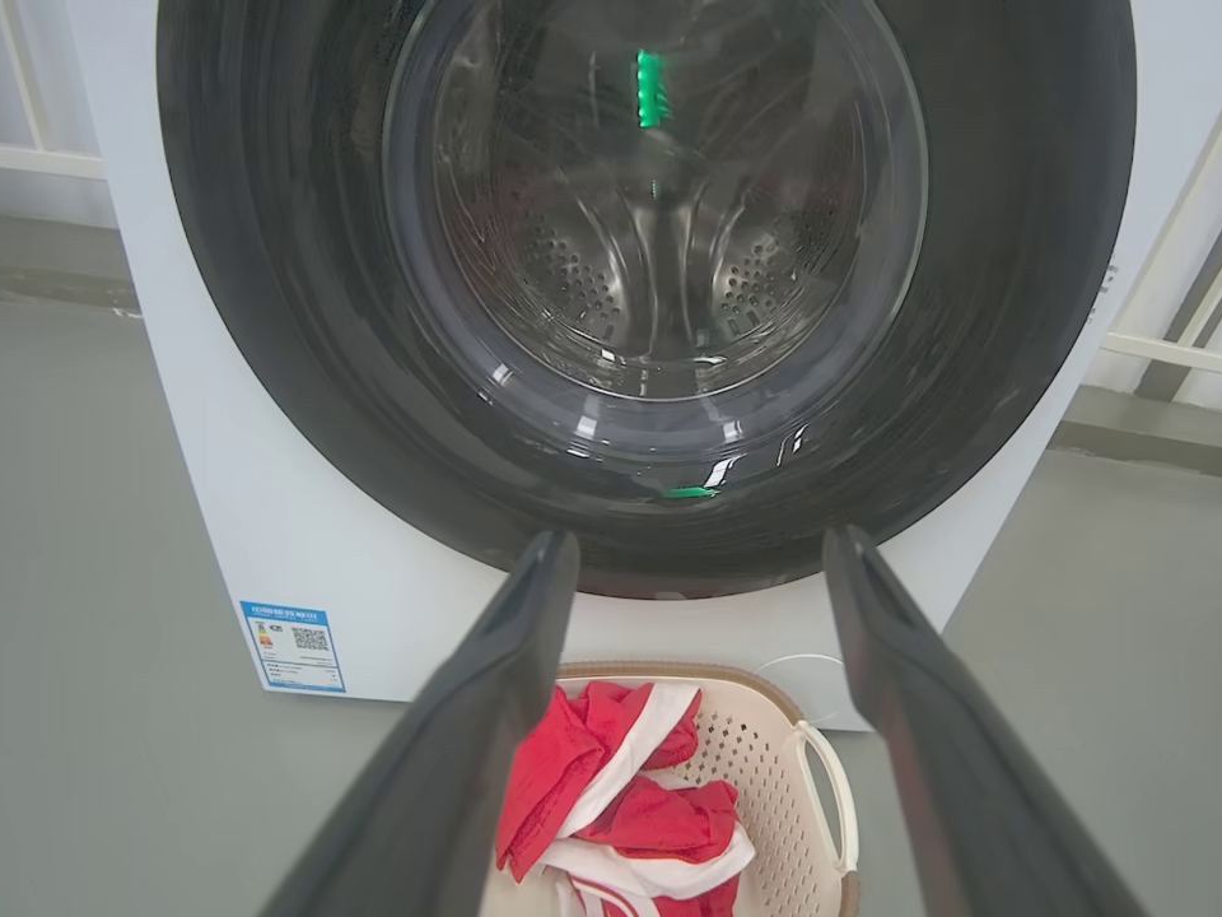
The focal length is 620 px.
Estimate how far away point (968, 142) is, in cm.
31.4
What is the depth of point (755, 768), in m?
0.506
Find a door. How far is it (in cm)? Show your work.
Position in the image: (1006, 317)
Opposite edges: (214, 299), (1094, 299)
Size in pixels = 1094 - 214 = 880 px
Physical size: about 48.9 cm
Distance from the camera = focal length * physical size / size in pixels = 620 * 48.9 / 880 = 34.5 cm
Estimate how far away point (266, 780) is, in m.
0.510
